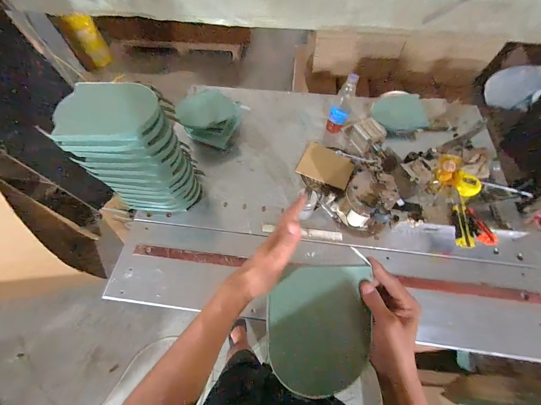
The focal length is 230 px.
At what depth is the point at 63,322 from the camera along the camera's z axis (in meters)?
1.330

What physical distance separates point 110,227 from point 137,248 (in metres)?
1.120

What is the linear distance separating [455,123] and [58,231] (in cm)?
195.5

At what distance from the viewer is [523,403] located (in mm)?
893

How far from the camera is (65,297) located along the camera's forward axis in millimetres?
1360

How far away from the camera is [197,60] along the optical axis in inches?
84.10

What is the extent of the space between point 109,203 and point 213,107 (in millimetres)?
1143

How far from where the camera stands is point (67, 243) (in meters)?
1.342

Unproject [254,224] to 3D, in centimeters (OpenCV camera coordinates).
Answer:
(-4.8, 6.4, 68.6)

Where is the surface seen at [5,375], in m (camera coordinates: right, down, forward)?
(-1.378, 0.903, 1.215)

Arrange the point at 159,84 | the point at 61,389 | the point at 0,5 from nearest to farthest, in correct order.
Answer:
the point at 0,5, the point at 61,389, the point at 159,84

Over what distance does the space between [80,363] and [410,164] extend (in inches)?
73.93

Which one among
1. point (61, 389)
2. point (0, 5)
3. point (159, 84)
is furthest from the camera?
point (159, 84)

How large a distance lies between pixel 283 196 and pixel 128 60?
2.088 meters

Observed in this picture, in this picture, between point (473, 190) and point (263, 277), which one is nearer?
point (263, 277)

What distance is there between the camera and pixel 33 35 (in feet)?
3.636

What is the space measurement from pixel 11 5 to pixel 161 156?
1275mm

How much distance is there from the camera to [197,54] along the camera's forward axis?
2.107 m

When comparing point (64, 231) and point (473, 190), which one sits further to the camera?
point (64, 231)

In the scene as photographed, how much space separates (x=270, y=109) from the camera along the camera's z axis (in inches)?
34.86

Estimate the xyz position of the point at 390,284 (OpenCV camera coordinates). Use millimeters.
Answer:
(161, 111, 314)

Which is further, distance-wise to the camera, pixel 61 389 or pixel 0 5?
pixel 61 389

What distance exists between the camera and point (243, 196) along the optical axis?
73.1 cm
